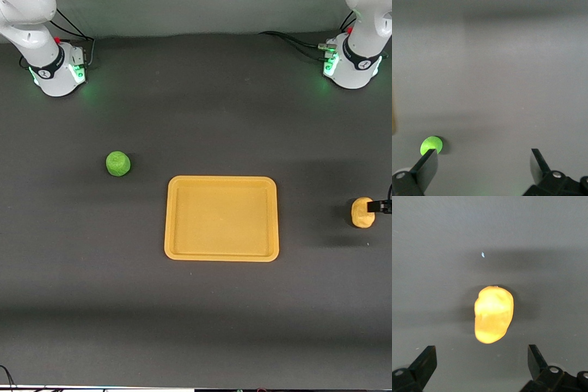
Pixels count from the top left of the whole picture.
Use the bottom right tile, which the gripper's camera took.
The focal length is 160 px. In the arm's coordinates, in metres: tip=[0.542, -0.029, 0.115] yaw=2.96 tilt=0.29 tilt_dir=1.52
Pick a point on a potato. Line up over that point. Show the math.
Potato: at (493, 314)
Where the gripper would land: (483, 322)
Error right in the picture ≈ 0.015 m
Error up in the picture ≈ 0.013 m
Picture right, in the arm's axes = (cos(yaw), sin(yaw)) = (cos(2.96), sin(2.96)) = (-0.984, 0.181)
Picture up, in the arm's axes = (-sin(yaw), cos(yaw)) = (-0.181, -0.984)
Move = error right · picture right + error up · picture up = 0.015 · (-0.984, 0.181) + 0.013 · (-0.181, -0.984) = (-0.017, -0.010) m
Goal = tip + move = (0.542, -0.029) + (-0.017, -0.010) = (0.525, -0.039) m
Length of the move = √((-0.017)² + (-0.010)²) = 0.01972 m
Already lined up (within 0.02 m)? 0.01972 < 0.02, so yes
